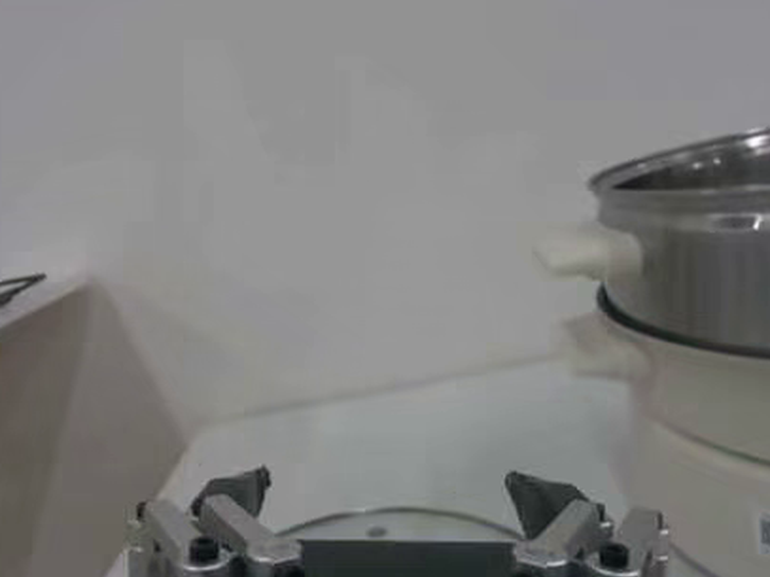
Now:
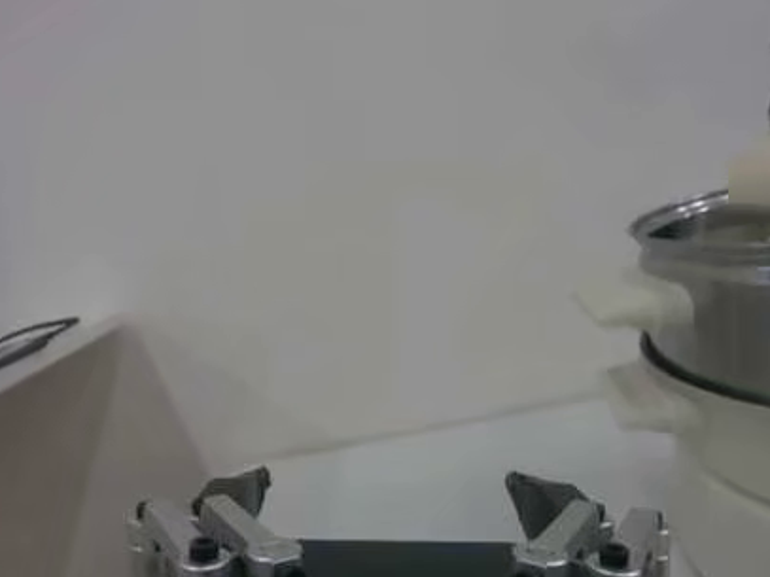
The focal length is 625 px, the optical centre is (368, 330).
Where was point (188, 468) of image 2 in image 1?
[159, 424]
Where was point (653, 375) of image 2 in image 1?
[607, 325]
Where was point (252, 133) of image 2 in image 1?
[220, 85]
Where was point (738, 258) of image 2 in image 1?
[686, 205]
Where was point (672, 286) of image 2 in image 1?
[624, 235]
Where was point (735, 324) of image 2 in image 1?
[682, 271]
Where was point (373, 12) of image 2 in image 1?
out of view
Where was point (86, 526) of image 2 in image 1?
[58, 483]
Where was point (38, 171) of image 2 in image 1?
[0, 122]
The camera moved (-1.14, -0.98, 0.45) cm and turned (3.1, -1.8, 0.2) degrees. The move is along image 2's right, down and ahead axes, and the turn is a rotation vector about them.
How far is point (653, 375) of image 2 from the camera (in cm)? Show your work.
Same point in image 1: (607, 325)
Lens distortion: small
Without the rotation = (607, 325) rotated by (-3.1, 1.8, -0.2) degrees = (630, 358)
Parallax in x = 630 − 653 = -23 px
Pixels from centre = 630 − 368 = 262 px
Depth = (focal length × move right − pixels from centre × move ahead) / parallax = (625 × (-1.14) − 262 × 0.45) / (-23) = (-712.5 − 117.9) / (-23) = -830.4 / (-23) = 36.1 cm
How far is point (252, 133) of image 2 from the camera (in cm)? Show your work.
Same point in image 1: (220, 85)
Lens distortion: small
Without the rotation = (220, 85) rotated by (-3.1, 1.8, -0.2) degrees = (242, 125)
Parallax in x = 242 − 252 = -10 px
Pixels from centre = 242 − 368 = -126 px
Depth = (focal length × move right − pixels from centre × move ahead) / parallax = (625 × (-1.14) − (-126) × 0.45) / (-10) = (-712.5 − (-56.7)) / (-10) = -655.8 / (-10) = 65.6 cm
